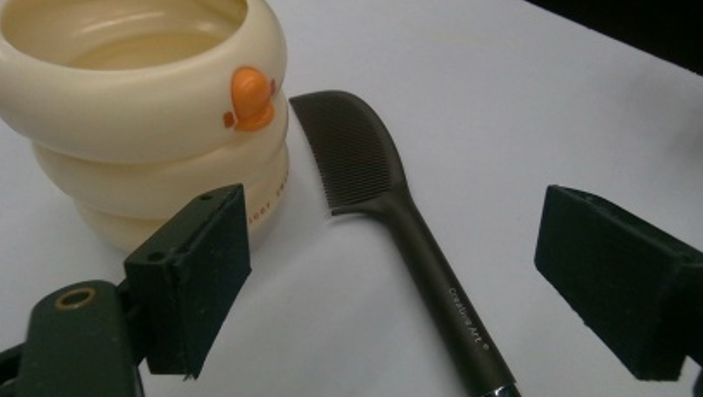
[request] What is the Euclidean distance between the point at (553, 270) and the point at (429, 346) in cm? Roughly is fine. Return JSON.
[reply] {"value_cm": 9}
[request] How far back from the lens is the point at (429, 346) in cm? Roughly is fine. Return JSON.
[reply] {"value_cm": 17}
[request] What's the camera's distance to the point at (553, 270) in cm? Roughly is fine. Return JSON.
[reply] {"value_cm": 10}
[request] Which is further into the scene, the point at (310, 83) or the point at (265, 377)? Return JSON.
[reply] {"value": "point at (310, 83)"}
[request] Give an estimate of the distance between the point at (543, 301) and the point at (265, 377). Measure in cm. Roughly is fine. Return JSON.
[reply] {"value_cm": 14}
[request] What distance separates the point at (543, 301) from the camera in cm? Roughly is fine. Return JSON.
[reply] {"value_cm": 19}
